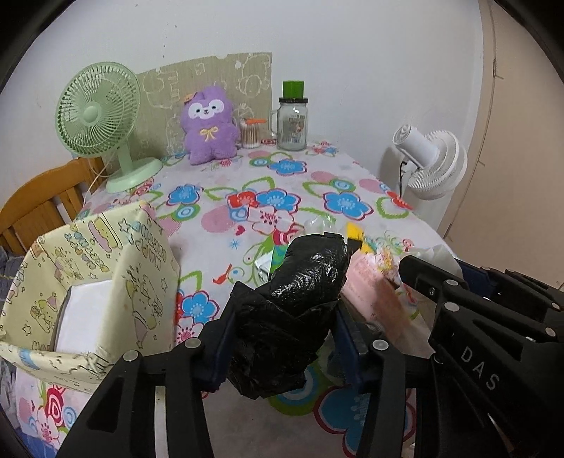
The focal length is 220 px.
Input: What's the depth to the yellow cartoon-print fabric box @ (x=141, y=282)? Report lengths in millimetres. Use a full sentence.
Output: The distance between the lens and the yellow cartoon-print fabric box @ (x=141, y=282) is 130 millimetres.
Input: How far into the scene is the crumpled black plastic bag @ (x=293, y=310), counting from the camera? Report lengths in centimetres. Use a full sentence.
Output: From the viewpoint of this photo, the crumpled black plastic bag @ (x=293, y=310) is 10.3 centimetres away.
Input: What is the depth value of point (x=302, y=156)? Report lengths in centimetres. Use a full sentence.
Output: Looking through the camera, point (x=302, y=156) is about 48.7 centimetres away.
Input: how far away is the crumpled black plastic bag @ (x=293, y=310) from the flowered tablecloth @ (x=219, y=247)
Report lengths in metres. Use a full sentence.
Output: The segment joining the flowered tablecloth @ (x=219, y=247) and the crumpled black plastic bag @ (x=293, y=310) has a length of 0.183 metres.
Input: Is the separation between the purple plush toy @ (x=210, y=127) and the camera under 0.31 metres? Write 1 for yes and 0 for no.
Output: 0
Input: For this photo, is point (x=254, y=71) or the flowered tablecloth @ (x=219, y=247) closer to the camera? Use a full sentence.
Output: Of point (x=254, y=71) and the flowered tablecloth @ (x=219, y=247), nearest the camera position is the flowered tablecloth @ (x=219, y=247).
